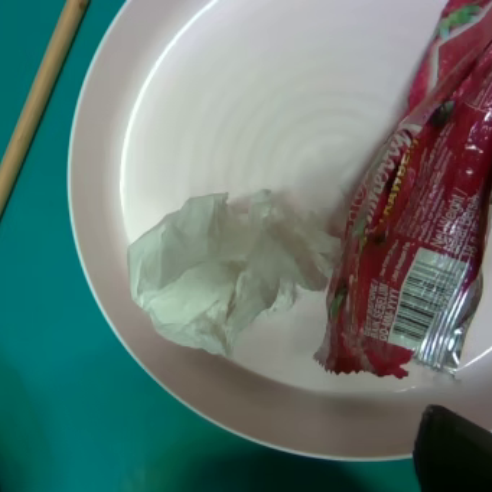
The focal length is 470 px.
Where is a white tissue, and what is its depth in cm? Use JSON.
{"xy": [222, 260], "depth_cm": 14.3}
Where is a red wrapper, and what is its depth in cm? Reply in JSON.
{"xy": [406, 283], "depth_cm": 14.8}
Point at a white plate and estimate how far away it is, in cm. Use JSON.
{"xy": [241, 95], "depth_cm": 17.3}
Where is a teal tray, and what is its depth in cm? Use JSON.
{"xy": [104, 453], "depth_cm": 19.8}
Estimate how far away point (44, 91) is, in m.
0.199
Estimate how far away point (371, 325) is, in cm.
14.9
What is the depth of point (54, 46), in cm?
19.5
